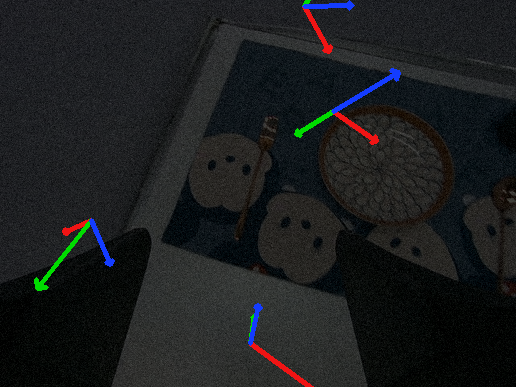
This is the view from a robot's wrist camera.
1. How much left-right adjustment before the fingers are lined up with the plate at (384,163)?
Right: 213 mm
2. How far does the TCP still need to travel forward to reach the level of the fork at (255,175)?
267 mm
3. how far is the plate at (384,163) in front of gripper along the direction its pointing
283 mm
